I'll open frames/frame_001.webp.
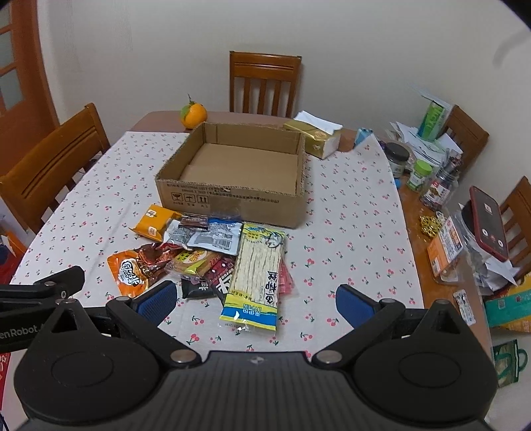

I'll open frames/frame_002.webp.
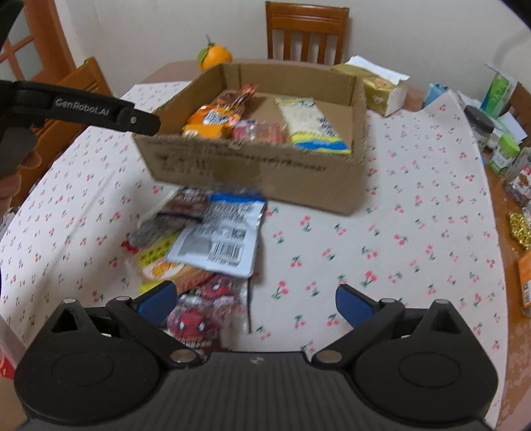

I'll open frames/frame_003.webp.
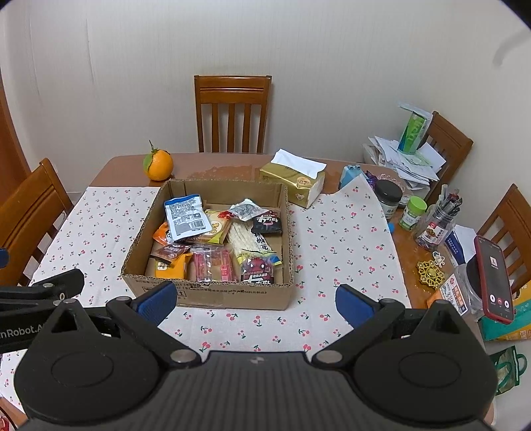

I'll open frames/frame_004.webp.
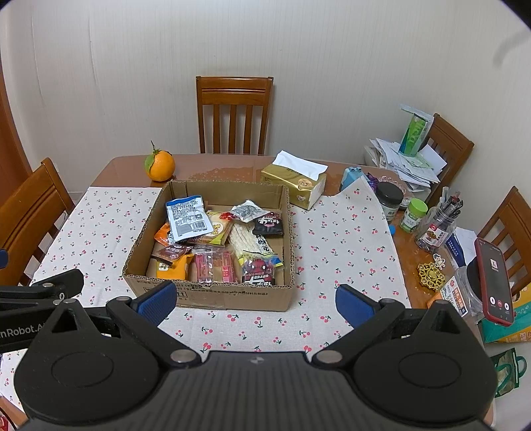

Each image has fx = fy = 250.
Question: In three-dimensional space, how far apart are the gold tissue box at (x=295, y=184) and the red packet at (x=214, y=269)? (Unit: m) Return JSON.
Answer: {"estimate_m": 0.266}

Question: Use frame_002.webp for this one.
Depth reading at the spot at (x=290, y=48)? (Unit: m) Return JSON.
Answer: {"estimate_m": 0.959}

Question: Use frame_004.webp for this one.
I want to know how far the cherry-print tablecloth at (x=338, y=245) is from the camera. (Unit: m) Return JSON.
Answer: {"estimate_m": 0.491}

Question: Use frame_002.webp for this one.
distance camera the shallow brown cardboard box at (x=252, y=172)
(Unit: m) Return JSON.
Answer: {"estimate_m": 0.243}

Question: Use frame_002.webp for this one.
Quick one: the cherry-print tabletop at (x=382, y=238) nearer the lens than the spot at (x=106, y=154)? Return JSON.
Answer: {"estimate": true}

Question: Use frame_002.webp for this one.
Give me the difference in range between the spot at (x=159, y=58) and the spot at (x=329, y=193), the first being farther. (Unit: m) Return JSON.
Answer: {"estimate_m": 0.970}

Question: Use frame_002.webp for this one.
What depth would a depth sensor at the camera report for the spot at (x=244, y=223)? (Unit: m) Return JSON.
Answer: {"estimate_m": 0.247}

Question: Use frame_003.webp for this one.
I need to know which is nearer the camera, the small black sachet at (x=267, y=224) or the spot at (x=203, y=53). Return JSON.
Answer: {"estimate": "small black sachet at (x=267, y=224)"}

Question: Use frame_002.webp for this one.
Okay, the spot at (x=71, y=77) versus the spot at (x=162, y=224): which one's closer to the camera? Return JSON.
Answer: {"estimate": "spot at (x=162, y=224)"}

